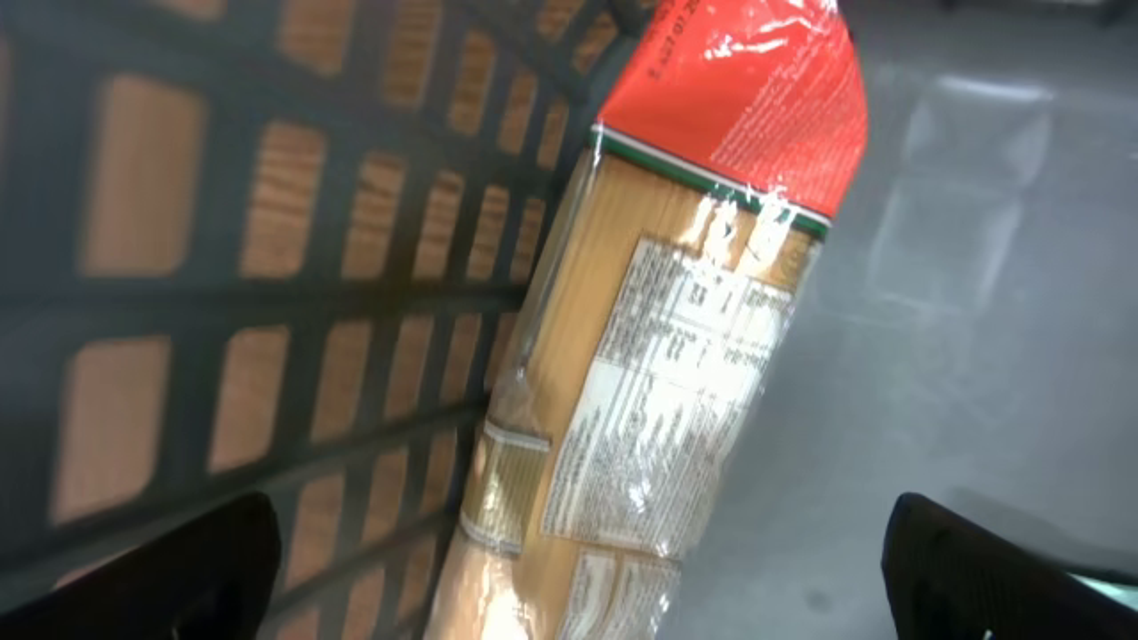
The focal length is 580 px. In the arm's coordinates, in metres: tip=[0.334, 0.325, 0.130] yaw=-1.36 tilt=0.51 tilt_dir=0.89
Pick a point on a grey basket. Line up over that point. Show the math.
Grey basket: pixel (148, 312)
Spot straight below the gripper: (643, 436)
Error right in the picture ~ -0.054 m
Error up in the picture ~ 0.034 m
Picture right, in the arm's axes = (cos(yaw), sin(yaw)) = (cos(-1.36), sin(-1.36)) = (0.209, -0.978)
Picture up, in the arm's axes = (-sin(yaw), cos(yaw)) = (0.978, 0.209)
Move = error right * picture right + error up * picture up = -0.054 * (0.209, -0.978) + 0.034 * (0.978, 0.209) = (0.022, 0.060) m
New position = tip + move = (0.334, 0.325) + (0.022, 0.060) = (0.356, 0.385) m
Distance to move = sqrt(0.022**2 + 0.060**2) = 0.064 m
Lined up already (within 0.02 m)? 0.064 >= 0.02, so no
